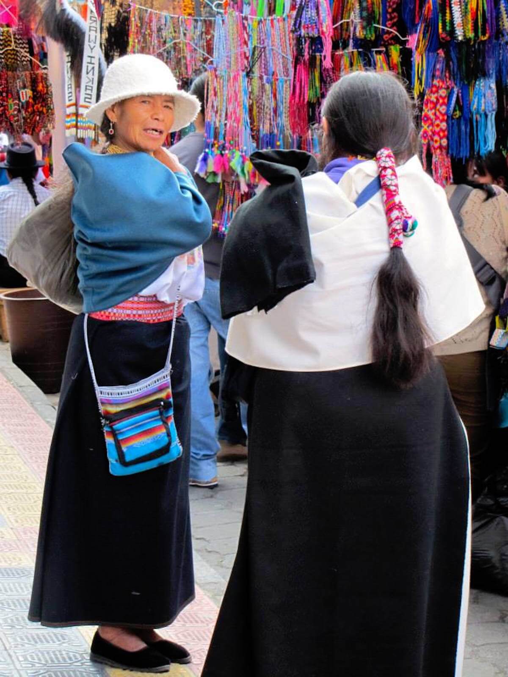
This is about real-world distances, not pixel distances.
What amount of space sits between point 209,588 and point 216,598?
73 mm

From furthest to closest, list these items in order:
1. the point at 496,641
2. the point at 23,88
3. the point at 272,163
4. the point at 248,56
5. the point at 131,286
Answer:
the point at 23,88, the point at 248,56, the point at 496,641, the point at 131,286, the point at 272,163

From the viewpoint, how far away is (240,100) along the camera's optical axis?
5.21 meters

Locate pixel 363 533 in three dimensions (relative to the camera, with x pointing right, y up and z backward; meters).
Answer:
(0.27, -0.48, -2.35)

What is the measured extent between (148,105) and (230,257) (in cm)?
73

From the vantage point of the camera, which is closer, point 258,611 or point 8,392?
point 258,611

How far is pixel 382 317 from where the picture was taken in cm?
225

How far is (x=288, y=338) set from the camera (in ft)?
7.62

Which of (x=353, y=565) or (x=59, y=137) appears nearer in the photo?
(x=353, y=565)

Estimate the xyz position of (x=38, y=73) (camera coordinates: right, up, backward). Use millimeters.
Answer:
(-1906, 2344, -8500)

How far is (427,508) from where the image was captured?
93.8 inches

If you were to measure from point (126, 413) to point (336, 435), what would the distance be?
0.74m

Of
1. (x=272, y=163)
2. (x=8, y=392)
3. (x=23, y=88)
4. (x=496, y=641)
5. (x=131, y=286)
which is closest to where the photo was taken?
(x=272, y=163)

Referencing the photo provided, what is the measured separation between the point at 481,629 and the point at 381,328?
74.3 inches

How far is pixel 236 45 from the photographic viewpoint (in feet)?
17.3

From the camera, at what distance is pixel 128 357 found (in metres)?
2.79

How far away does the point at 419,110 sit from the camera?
15.2 ft

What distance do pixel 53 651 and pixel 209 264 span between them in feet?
8.01

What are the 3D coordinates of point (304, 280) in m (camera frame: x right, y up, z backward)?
(0.11, 0.13, -2.17)

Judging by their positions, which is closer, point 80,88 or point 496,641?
point 496,641

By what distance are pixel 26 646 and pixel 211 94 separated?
10.3ft

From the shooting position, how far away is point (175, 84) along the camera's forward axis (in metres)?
2.86

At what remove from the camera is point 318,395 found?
7.58ft
